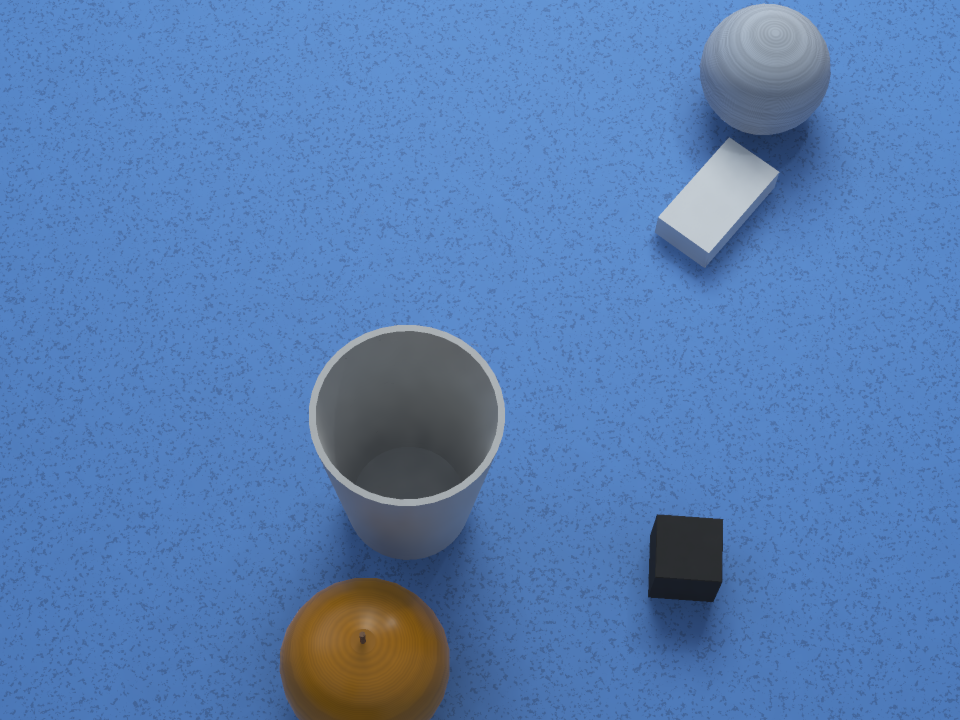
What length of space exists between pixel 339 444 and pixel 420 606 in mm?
86

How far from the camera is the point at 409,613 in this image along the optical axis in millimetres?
853

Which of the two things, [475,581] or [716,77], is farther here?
[716,77]

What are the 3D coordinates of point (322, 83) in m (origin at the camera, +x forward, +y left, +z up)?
(1.037, 0.083, 0.146)

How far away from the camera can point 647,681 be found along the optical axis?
0.908 metres

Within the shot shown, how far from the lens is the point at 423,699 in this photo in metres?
0.849

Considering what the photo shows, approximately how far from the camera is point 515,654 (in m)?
0.912

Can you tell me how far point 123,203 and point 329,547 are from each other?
0.215m

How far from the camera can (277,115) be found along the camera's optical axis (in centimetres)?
102.8

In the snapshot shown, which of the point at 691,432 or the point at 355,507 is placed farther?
the point at 691,432

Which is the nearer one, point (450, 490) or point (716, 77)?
point (450, 490)

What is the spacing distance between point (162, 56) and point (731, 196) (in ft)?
1.016

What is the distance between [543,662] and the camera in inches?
35.85

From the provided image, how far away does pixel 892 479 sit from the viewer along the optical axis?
95.3 cm

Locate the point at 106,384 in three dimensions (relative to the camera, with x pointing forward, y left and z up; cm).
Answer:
(96.2, 18.3, -1.2)

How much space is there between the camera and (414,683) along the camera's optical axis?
0.843m

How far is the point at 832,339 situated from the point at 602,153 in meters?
0.155
